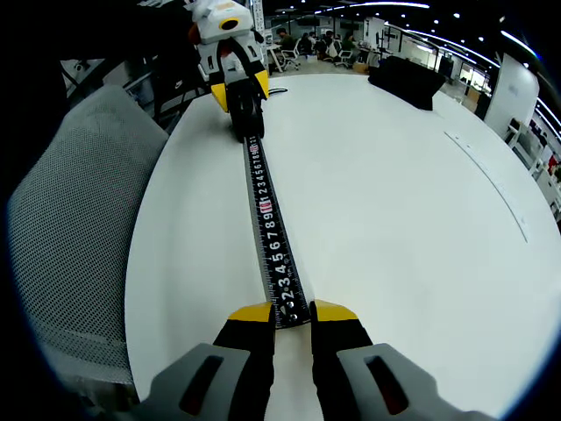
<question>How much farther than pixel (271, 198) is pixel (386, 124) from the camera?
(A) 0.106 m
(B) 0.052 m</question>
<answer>A</answer>
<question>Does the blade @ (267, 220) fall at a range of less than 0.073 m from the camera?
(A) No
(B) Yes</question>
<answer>A</answer>
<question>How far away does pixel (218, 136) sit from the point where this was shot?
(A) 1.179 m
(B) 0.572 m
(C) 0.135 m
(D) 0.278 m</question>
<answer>D</answer>
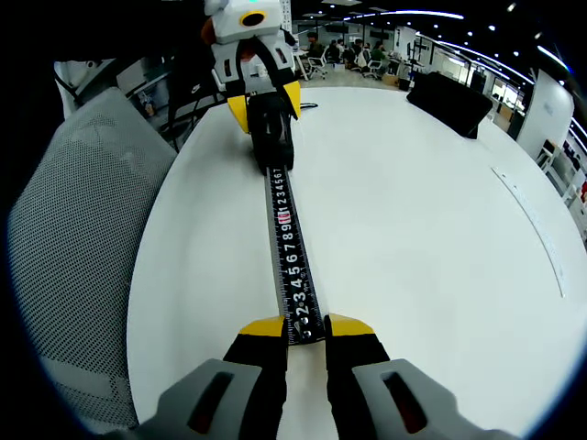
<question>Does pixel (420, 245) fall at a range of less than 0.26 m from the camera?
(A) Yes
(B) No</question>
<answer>A</answer>
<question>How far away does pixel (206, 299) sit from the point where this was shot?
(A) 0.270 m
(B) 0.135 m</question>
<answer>B</answer>
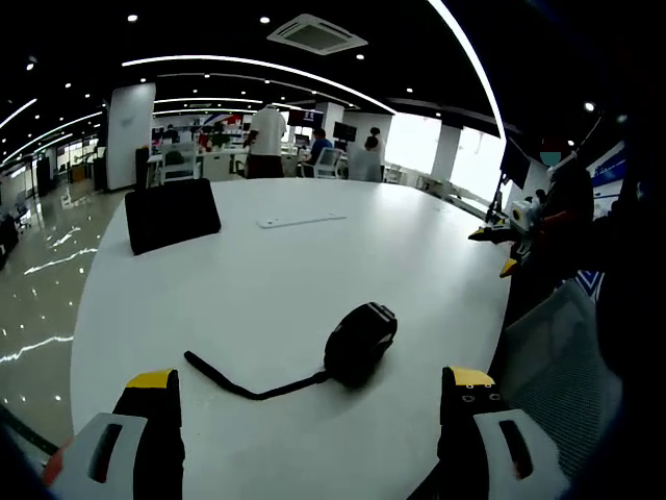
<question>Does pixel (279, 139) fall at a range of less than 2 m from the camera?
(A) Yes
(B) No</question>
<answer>B</answer>
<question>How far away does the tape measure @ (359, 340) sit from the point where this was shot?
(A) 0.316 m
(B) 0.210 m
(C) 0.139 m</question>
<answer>B</answer>
